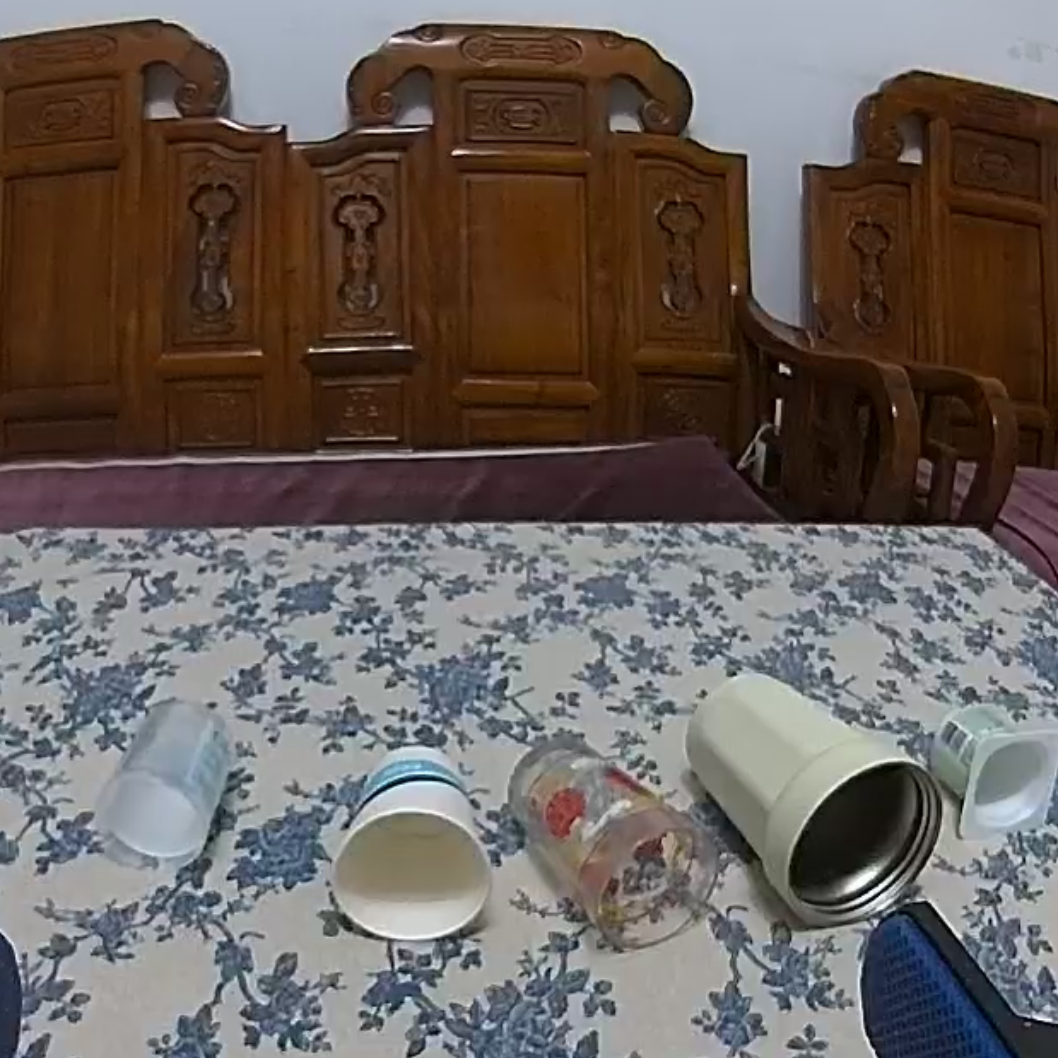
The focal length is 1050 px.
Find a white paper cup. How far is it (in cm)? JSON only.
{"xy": [412, 870], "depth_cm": 46.4}
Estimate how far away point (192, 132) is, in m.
1.447
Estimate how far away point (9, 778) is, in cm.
57.6
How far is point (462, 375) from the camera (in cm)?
154.6
